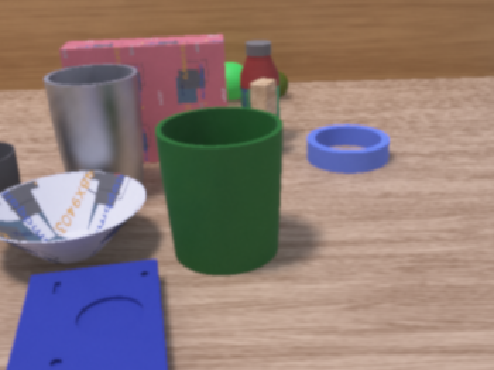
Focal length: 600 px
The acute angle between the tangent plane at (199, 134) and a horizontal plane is 88°.
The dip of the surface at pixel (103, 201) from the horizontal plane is 46°.
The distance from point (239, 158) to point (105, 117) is 179 mm.
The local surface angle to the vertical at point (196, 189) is 3°.
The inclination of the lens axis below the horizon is 24°.
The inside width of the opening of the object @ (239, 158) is 91 mm.
